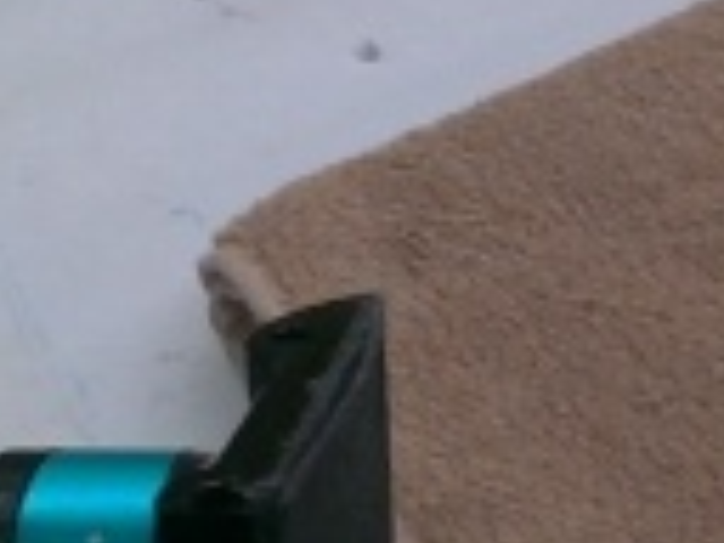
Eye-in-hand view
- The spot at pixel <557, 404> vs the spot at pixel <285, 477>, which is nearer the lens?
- The spot at pixel <285, 477> is the nearer one.
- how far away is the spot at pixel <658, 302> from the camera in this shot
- Roughly 19.8 centimeters.
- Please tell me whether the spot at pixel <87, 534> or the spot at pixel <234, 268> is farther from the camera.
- The spot at pixel <234, 268> is the farther one.
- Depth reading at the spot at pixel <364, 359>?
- 9.6 centimeters or so.
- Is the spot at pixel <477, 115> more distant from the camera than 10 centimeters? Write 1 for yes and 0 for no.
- 1
